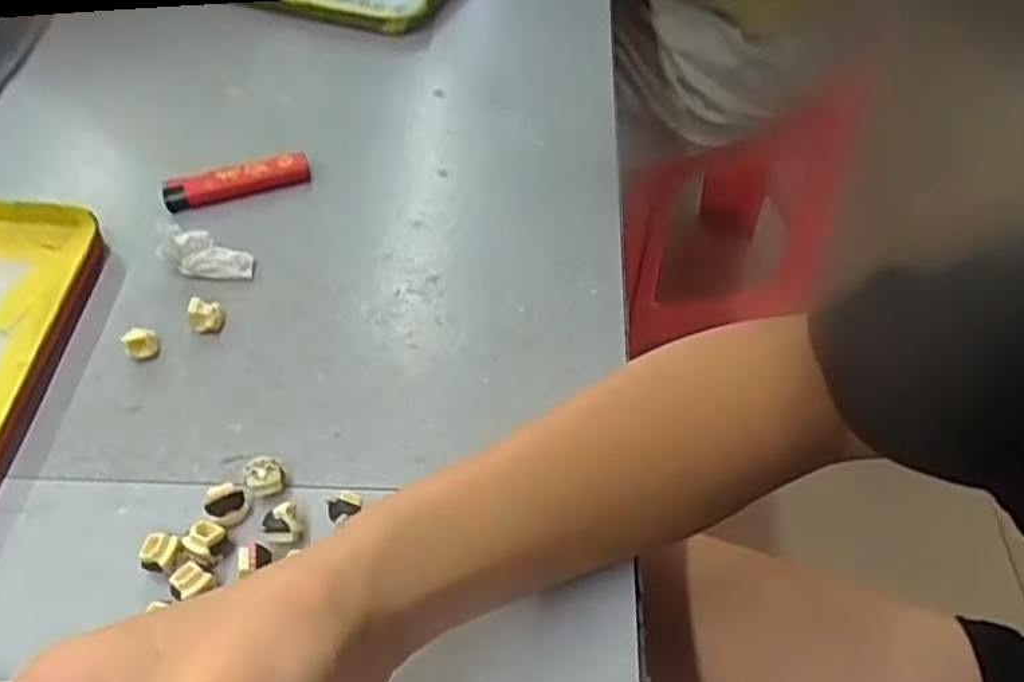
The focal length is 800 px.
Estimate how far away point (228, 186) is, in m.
0.428
